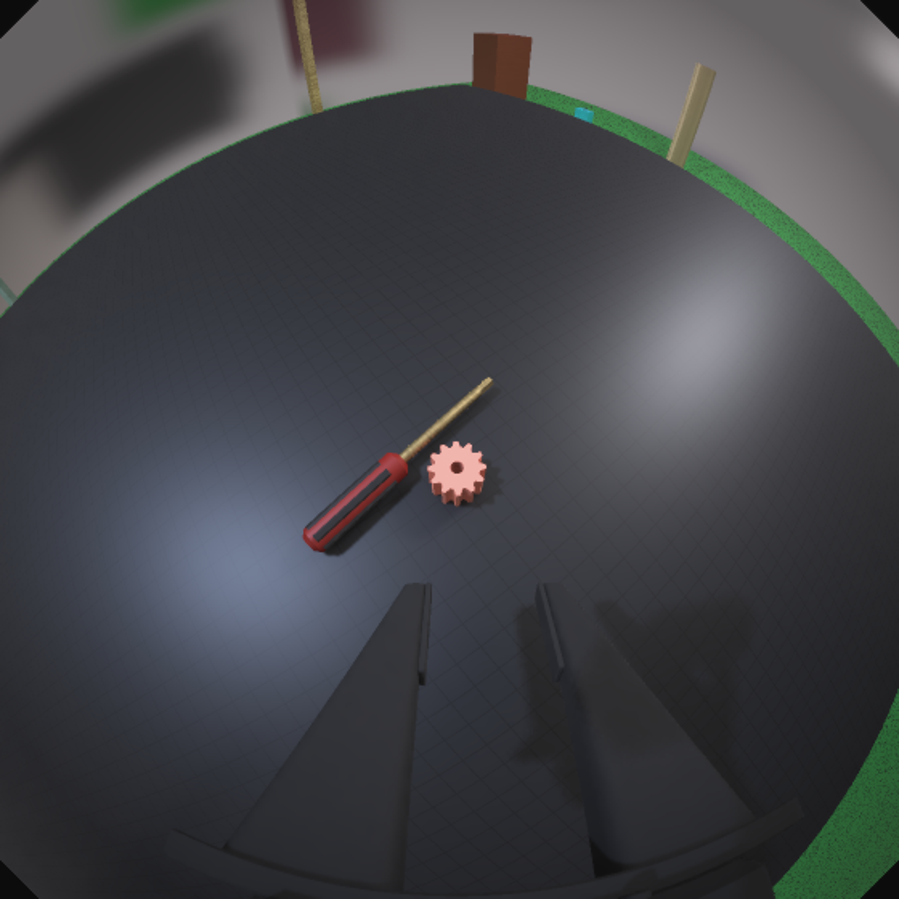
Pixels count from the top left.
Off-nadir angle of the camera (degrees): 25°
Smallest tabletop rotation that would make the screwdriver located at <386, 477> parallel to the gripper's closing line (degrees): 47°
